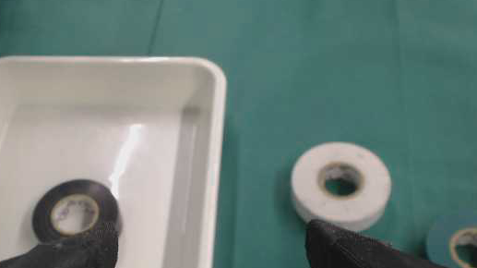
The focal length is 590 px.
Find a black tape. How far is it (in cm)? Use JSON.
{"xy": [88, 196], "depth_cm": 46.6}
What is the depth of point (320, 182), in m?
0.47
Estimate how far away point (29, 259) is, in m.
0.11
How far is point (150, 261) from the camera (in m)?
0.46
